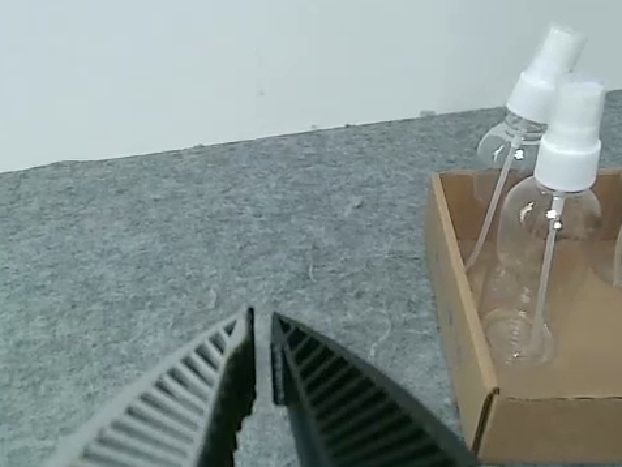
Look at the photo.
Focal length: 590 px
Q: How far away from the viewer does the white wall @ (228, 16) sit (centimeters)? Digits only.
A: 42.8
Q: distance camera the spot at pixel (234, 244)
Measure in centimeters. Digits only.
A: 38.1
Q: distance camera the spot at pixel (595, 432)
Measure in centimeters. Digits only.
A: 23.5
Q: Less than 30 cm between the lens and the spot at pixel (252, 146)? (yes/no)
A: No
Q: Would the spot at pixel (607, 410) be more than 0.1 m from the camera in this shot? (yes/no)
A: Yes
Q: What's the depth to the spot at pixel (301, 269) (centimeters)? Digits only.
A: 36.0
